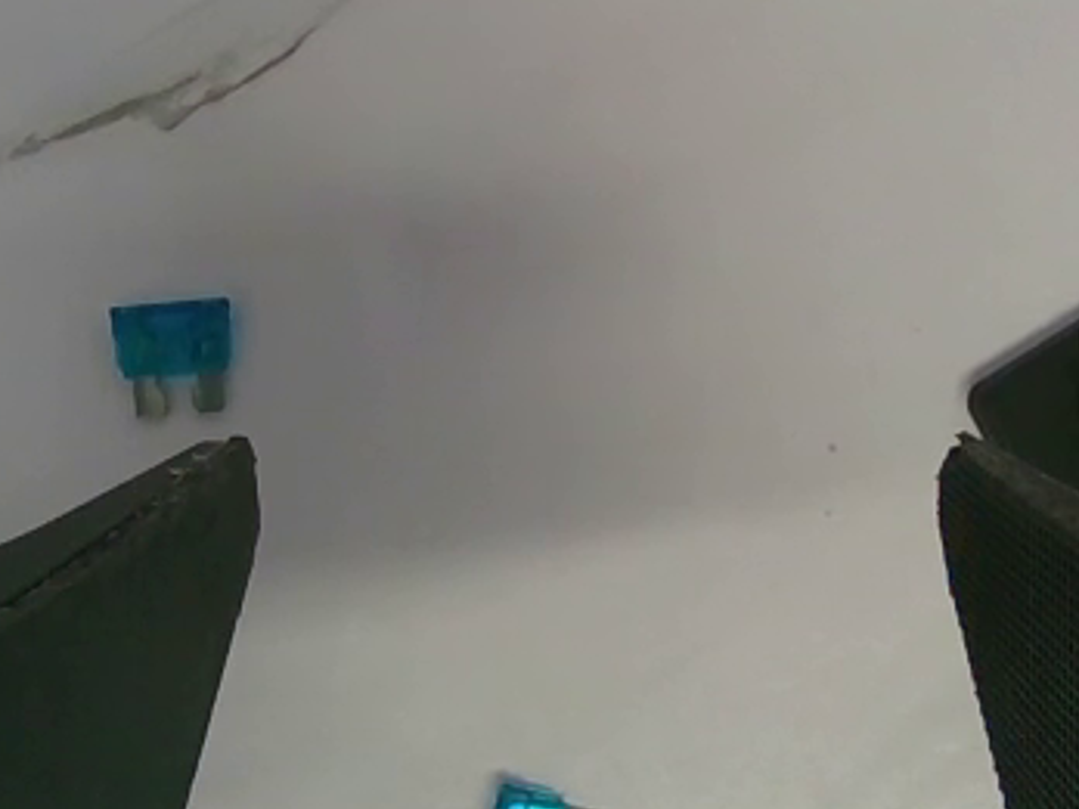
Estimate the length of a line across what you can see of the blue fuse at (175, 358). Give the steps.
Physical size ≈ 1.8 cm
Opposite edges: (120, 363), (231, 353)
Size in the image = √((231 - 120)² + (363 - 353)²) = 111 px
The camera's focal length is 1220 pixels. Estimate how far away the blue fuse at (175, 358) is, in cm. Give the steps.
Depth = focal length · physical size / size in the image = 1220 · 1.8 / 111 = 19.8 cm
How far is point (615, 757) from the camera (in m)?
0.21
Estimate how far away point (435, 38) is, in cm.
22.1
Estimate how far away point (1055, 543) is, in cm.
11.1
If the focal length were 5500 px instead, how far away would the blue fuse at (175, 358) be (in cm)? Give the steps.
Depth = focal length · physical size / size in the image = 5500 · 1.8 / 111 = 89.2 cm
